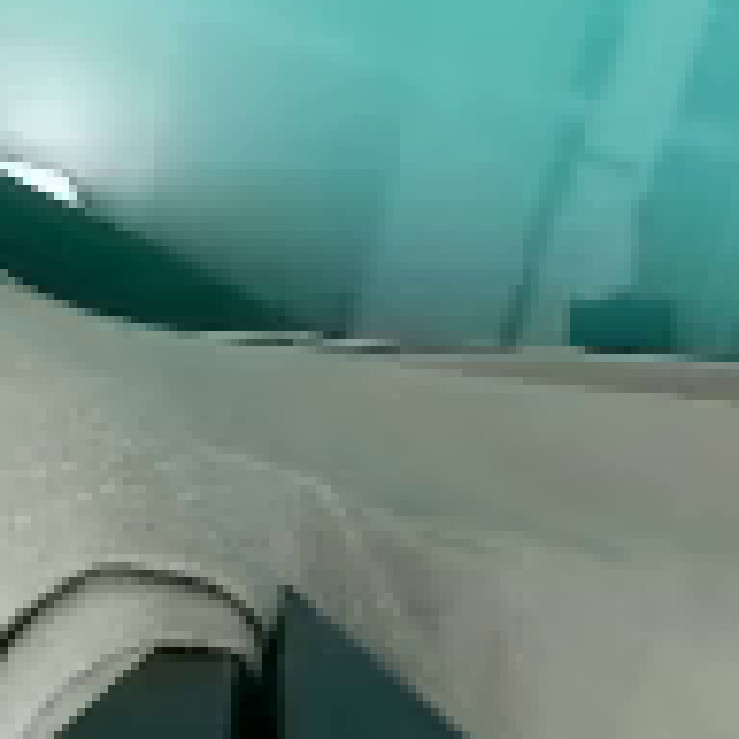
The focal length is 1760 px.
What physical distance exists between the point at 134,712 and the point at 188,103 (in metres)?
0.254

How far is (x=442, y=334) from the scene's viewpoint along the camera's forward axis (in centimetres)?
37.0

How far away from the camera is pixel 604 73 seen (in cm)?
37.1

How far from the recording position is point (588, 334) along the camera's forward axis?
36.9 centimetres

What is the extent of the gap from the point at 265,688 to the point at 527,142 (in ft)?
0.784

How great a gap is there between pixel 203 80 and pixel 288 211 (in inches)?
1.32

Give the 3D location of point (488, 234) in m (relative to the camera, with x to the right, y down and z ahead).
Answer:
(0.024, -0.028, 0.371)

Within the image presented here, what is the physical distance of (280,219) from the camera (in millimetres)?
373

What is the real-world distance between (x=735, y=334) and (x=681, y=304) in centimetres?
1.2

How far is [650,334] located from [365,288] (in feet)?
0.192

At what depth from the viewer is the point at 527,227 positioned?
0.371 m

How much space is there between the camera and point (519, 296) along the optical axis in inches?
14.58

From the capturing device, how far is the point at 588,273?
370 mm

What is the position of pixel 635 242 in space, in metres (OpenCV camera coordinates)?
(0.054, -0.026, 0.370)

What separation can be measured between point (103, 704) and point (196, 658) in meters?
0.011

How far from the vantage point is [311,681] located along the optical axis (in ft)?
0.467

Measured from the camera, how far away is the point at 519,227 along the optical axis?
14.59 inches

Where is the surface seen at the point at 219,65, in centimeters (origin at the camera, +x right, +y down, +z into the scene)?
(-3.2, -6.5, 37.4)
